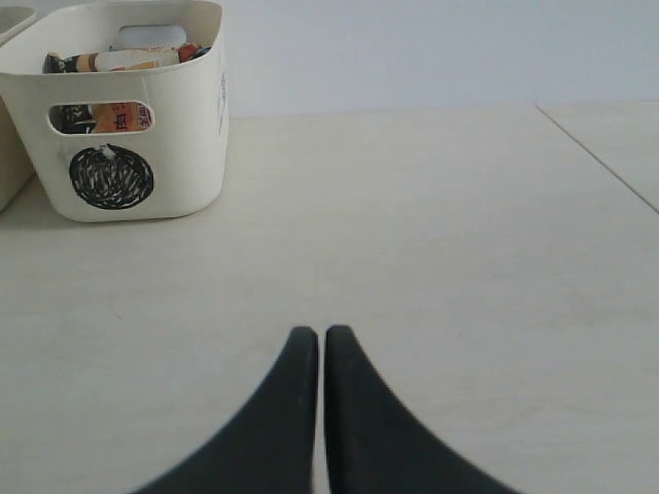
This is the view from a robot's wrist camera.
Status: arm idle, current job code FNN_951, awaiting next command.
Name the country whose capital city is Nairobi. Nairobi is the capital of Kenya.
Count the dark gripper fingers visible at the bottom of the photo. Two fingers
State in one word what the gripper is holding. Nothing
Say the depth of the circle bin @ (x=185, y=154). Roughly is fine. 43 centimetres
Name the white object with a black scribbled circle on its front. A plastic storage bin
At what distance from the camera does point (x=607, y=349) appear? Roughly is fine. 34 centimetres
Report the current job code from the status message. The current job code is FNN_951.
